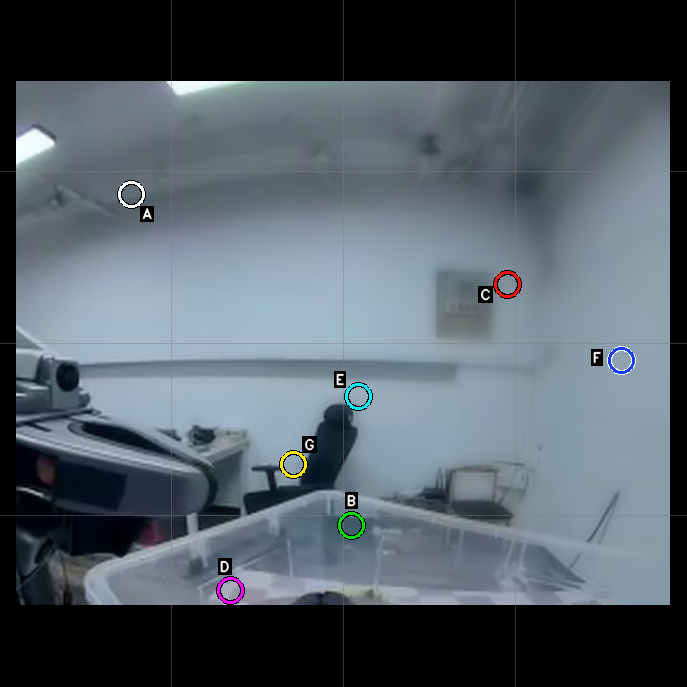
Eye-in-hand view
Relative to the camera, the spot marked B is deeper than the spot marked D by sixteen centimetres.
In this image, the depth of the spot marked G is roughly two hundred seventy-seven centimetres.
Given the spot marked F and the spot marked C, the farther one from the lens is the spot marked C.
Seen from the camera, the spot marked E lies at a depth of two hundred seventy-seven centimetres.
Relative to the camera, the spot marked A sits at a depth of two hundred ninety-six centimetres.
